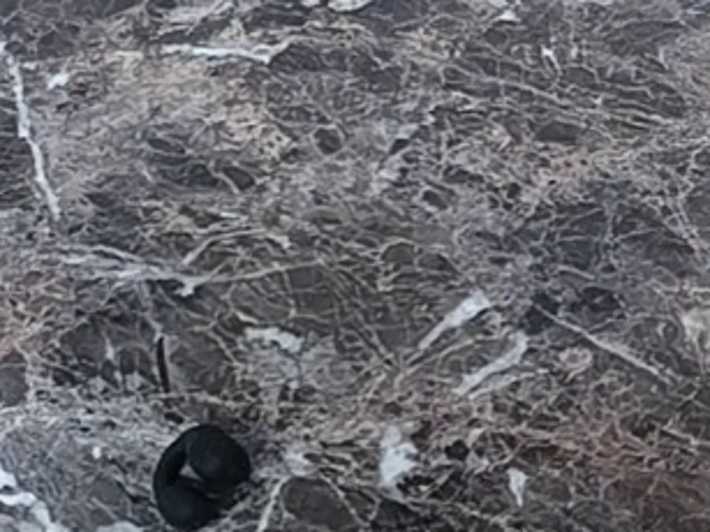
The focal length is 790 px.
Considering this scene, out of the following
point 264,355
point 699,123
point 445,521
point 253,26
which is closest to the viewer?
point 445,521

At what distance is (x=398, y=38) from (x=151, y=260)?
11.1cm

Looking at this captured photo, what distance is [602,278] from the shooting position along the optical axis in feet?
0.690

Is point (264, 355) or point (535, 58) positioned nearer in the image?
point (264, 355)

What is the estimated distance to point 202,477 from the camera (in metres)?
0.185

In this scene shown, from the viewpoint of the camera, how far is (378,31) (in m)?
0.264

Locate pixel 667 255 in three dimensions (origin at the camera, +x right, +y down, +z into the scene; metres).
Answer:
(0.088, -0.003, 0.212)

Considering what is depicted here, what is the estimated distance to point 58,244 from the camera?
235 millimetres

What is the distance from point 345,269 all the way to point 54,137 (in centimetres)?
11.6

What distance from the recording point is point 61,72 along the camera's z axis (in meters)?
0.273

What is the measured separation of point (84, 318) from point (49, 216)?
4.1cm

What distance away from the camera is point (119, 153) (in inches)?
9.83

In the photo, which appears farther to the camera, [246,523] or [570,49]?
[570,49]

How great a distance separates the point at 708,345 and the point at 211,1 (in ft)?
0.680

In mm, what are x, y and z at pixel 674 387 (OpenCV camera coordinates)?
(83, 31, 193)

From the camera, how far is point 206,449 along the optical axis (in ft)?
0.610

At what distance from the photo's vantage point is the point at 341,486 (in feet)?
0.625

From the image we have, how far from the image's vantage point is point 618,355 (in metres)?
0.199

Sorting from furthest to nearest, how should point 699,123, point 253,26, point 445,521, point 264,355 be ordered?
point 253,26 > point 699,123 > point 264,355 > point 445,521

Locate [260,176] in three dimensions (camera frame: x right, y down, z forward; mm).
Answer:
(-29, -27, 238)

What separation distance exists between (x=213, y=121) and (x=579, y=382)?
14.0 cm

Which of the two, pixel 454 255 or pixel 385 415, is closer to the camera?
pixel 385 415

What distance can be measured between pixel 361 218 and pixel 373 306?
1.11 inches
